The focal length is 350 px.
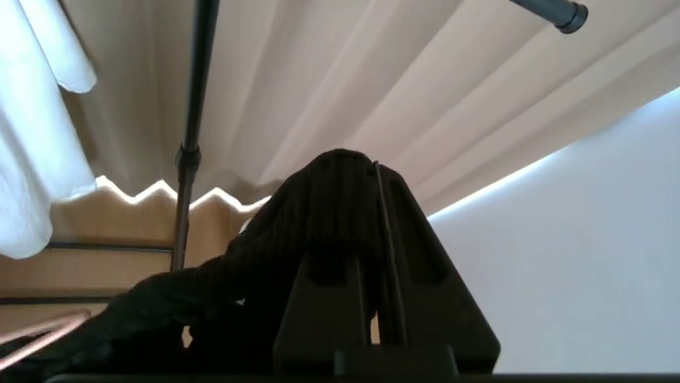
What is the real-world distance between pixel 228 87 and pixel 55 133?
317mm

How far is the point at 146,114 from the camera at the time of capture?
0.819 metres

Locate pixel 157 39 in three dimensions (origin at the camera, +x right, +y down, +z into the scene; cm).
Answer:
(-33.1, -27.6, 62.8)

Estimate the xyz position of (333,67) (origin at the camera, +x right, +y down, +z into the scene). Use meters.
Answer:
(-0.009, -0.240, 0.673)

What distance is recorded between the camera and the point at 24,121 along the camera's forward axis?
1.736 feet

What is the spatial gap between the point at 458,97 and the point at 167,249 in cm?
98.0

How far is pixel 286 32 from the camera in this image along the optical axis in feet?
1.954

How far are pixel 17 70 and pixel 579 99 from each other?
1049mm

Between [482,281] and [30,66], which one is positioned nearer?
[30,66]

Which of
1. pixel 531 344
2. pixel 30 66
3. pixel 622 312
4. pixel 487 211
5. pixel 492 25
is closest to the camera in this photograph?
pixel 30 66

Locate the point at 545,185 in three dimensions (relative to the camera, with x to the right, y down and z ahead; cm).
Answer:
(63.7, -1.4, 104.6)

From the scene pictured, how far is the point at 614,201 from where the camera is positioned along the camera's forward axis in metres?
0.869

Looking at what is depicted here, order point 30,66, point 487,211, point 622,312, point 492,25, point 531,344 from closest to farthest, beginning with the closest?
1. point 30,66
2. point 492,25
3. point 622,312
4. point 531,344
5. point 487,211

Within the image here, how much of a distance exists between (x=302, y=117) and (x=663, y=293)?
907 mm

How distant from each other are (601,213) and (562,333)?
340 mm

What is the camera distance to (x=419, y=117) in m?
0.848

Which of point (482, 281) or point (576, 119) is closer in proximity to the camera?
point (576, 119)

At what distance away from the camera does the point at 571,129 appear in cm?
91.9

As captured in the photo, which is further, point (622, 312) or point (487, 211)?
point (487, 211)

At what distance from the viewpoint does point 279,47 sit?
0.628 m

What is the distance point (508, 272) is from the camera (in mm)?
1108

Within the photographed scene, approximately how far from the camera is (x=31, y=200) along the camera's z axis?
0.645 metres

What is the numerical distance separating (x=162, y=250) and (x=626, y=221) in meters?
1.315
